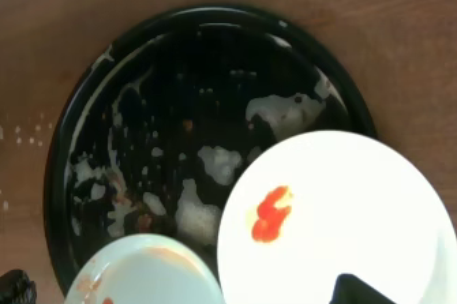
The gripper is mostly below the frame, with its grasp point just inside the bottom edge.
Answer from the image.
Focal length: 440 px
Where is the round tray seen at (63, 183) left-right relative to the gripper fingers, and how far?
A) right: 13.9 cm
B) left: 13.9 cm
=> B) left: 13.9 cm
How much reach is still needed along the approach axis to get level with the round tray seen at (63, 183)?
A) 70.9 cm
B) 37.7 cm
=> B) 37.7 cm
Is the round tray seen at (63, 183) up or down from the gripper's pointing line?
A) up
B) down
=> B) down
